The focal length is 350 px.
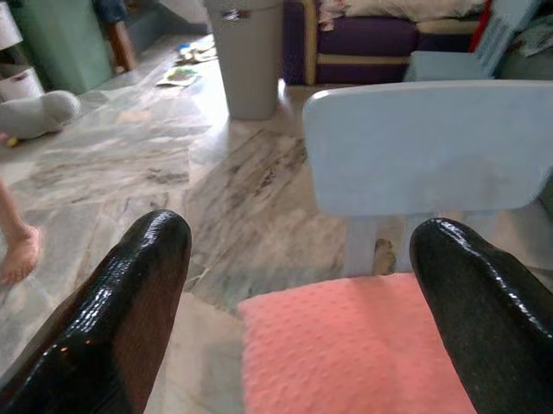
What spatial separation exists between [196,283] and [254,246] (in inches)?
8.47

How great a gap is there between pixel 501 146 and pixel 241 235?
0.828m

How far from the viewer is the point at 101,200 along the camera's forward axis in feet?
4.361

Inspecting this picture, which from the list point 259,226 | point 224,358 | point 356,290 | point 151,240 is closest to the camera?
point 151,240

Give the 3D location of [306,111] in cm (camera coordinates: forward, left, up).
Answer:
(48.5, -3.5, 13.1)

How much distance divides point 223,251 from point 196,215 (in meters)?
0.206

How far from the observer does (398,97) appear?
475 mm

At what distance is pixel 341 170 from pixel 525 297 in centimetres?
46.5

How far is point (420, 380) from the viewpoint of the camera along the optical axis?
0.464 m

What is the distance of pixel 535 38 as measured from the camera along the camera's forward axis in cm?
119.8

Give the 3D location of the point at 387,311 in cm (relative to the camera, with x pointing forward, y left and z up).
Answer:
(53.8, -16.2, -16.0)

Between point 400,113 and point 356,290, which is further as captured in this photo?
point 356,290

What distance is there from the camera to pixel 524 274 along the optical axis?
71 millimetres

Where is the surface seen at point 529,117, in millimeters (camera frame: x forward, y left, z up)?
(486, -342, 123)

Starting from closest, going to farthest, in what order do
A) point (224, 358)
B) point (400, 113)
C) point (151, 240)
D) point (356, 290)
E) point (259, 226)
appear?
point (151, 240) < point (400, 113) < point (356, 290) < point (224, 358) < point (259, 226)

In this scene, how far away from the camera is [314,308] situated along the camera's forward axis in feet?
1.819

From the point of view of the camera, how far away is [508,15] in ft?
4.131

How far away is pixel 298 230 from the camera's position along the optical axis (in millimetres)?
1185

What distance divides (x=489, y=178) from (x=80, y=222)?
1246 mm

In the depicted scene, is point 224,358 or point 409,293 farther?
point 224,358

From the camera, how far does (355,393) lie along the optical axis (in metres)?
0.457

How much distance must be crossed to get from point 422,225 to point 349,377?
1.402 ft

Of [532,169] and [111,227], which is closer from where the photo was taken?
[532,169]
